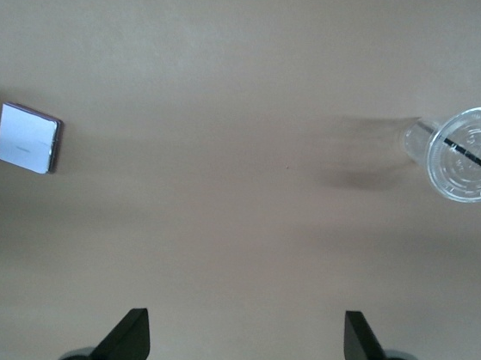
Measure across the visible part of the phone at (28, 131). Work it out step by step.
Real size: about 8.7 cm
Endpoints: (22, 166), (33, 110)
Size in the image = sqrt((33 - 22)^2 + (166 - 110)^2) = 57 px
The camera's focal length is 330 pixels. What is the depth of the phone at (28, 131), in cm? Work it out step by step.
Distance = focal length * real size / size in the image = 330 * 8.7 / 57 = 50.4 cm
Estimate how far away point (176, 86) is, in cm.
46.4
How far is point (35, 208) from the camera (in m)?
0.531
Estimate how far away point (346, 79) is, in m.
0.451
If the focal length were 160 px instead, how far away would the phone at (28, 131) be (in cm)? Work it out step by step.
Distance = focal length * real size / size in the image = 160 * 8.7 / 57 = 24.4 cm
